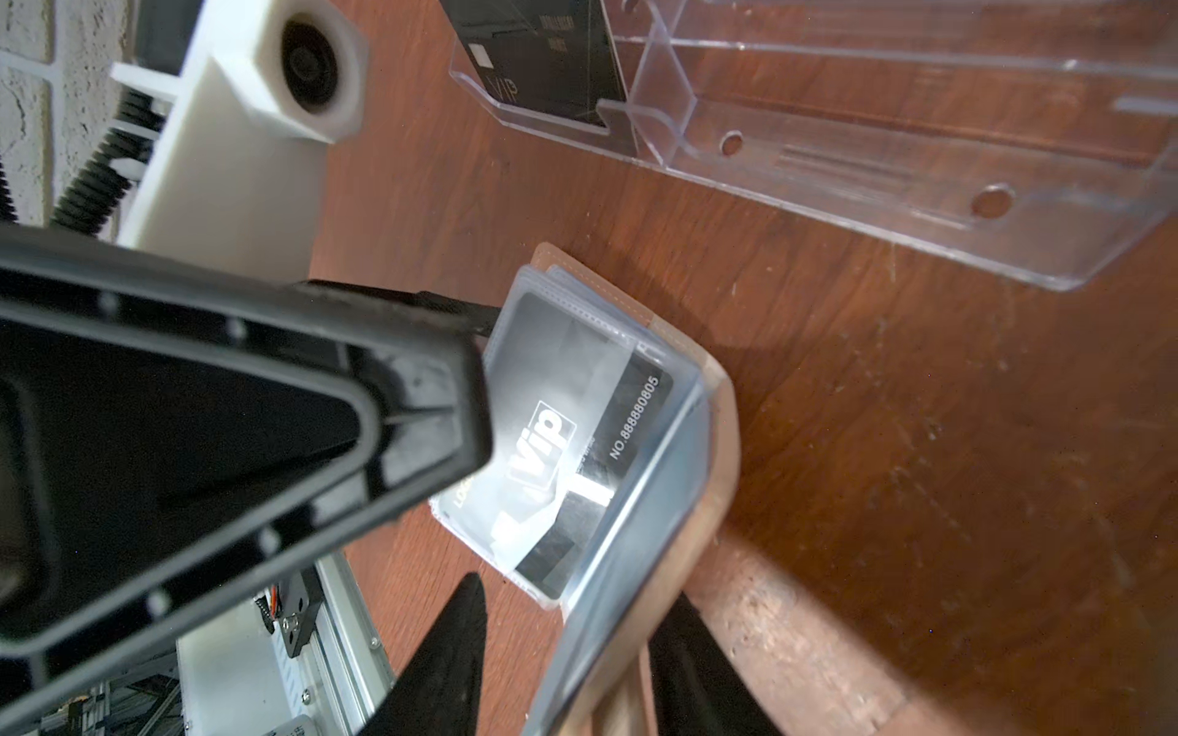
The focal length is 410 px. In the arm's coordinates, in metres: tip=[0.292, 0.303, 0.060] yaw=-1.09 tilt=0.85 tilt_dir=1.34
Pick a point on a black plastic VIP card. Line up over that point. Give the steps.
Black plastic VIP card: pixel (560, 439)
Where the gripper would land: (665, 529)
Offset right in the image ~ -0.019 m
Offset up in the image ~ 0.029 m
Image right, in the arm's axes = (cos(yaw), sin(yaw)) = (cos(-1.09), sin(-1.09)) = (0.462, -0.887)
Image up, in the arm's axes = (-sin(yaw), cos(yaw)) = (0.887, 0.462)
Move = offset right * image right + offset up * image up = -0.019 * (0.462, -0.887) + 0.029 * (0.887, 0.462) = (0.017, 0.030) m
Goal = tip + move = (0.292, 0.303) + (0.017, 0.030) = (0.309, 0.333) m
Length of the move = sqrt(0.017**2 + 0.030**2) = 0.034 m
Already lined up (within 0.02 m)? 0.034 >= 0.02, so no
